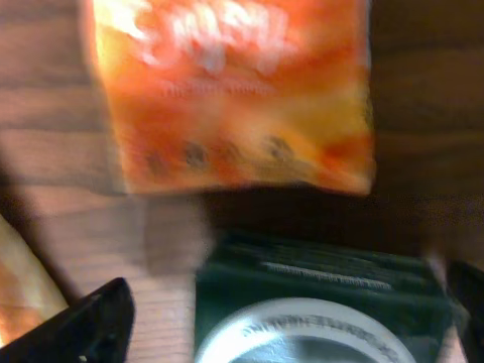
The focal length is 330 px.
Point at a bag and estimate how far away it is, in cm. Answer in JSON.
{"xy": [233, 76], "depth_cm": 6.1}
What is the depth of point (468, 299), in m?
0.078
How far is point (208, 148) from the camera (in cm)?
6.4
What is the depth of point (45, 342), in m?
0.060
